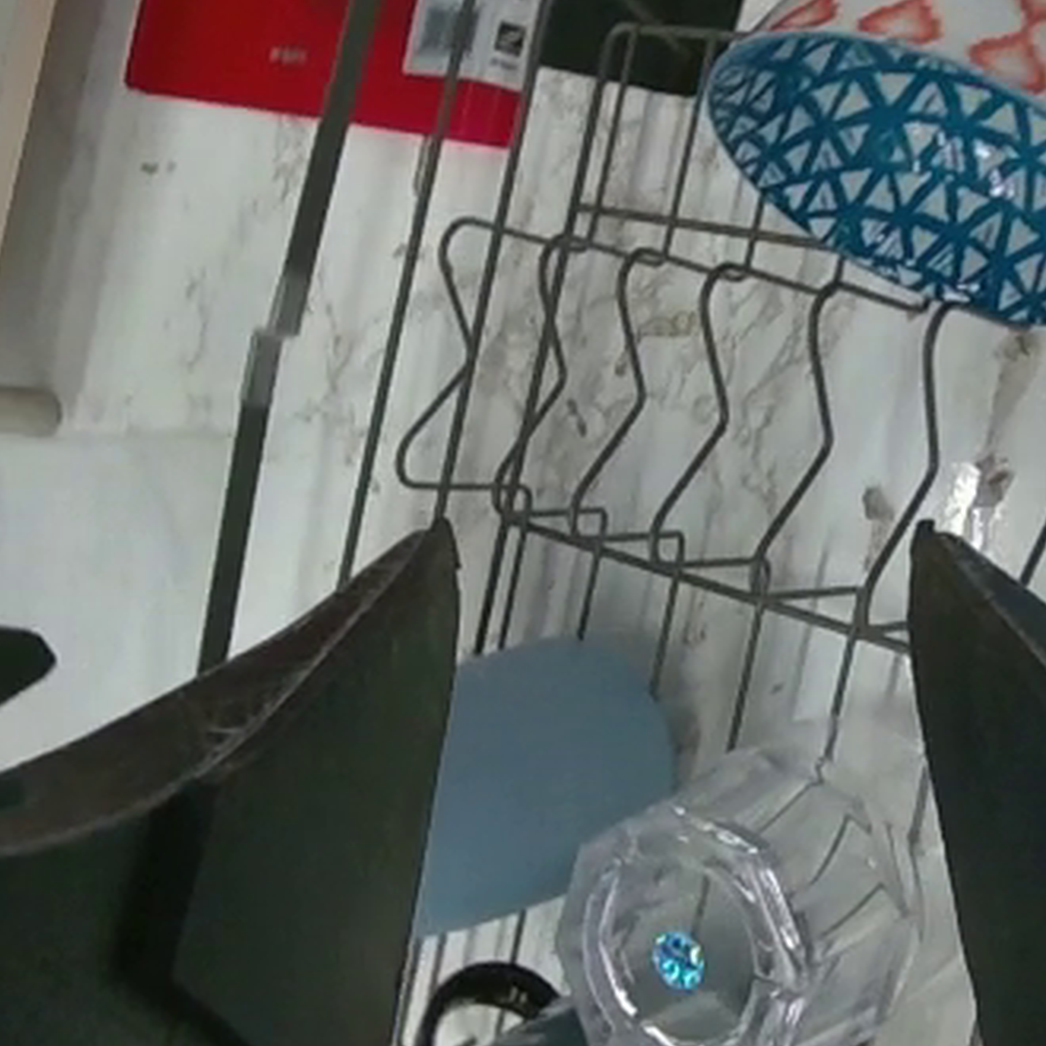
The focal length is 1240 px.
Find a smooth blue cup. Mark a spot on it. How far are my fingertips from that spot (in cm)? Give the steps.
Where the fingertips would meet: at (681, 563), depth ≈ 14.9 cm
Smooth blue cup: at (559, 749), depth ≈ 35.2 cm
Forward = object depth − fingertip depth = 35.2 − 14.9 = 20.3 cm
Right of the fingertips ≈ -3.7 cm
Down from the fingertips ≈ 8.2 cm
Straight-line distance = √(forward² + right² + down²) = √(20.3² + (-3.7)² + 8.2²) = 22.2 cm
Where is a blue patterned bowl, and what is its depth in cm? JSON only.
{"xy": [946, 115], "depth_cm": 33.9}
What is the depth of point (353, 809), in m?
0.102
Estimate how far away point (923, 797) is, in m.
0.349
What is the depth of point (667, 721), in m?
0.388
